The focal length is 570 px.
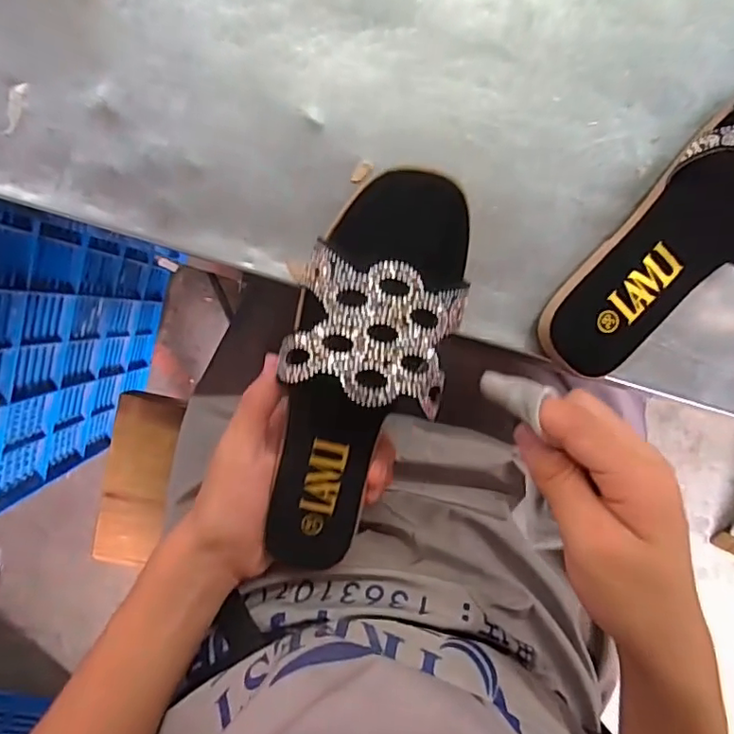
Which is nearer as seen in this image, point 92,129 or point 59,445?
point 92,129

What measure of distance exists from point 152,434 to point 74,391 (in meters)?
0.264

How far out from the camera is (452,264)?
0.319 m

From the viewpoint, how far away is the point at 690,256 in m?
0.327

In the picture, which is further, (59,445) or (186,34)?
(59,445)

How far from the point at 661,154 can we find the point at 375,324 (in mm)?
209

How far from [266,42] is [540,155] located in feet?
0.549

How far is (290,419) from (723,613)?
1.258 meters

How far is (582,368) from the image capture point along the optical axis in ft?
1.072

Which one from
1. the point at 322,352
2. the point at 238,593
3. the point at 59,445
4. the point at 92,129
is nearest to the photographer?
the point at 322,352

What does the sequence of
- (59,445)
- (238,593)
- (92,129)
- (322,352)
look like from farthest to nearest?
(59,445), (238,593), (92,129), (322,352)

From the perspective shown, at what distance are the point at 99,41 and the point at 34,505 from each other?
40.85 inches

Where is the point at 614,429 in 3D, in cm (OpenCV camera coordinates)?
(11.7, 3.0, 27.1)

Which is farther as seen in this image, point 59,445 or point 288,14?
point 59,445

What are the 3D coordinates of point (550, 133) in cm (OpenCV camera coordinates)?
(10.6, -13.5, 33.0)

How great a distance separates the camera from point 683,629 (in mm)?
265

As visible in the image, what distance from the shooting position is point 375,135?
0.325 meters

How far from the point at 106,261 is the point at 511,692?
68.8cm

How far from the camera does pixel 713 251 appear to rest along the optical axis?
33.0 cm

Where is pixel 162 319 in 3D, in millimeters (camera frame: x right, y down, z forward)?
(-377, -88, 1053)

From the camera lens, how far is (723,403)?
355 millimetres

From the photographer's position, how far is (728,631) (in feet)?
3.961

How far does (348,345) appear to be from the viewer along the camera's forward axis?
281 millimetres
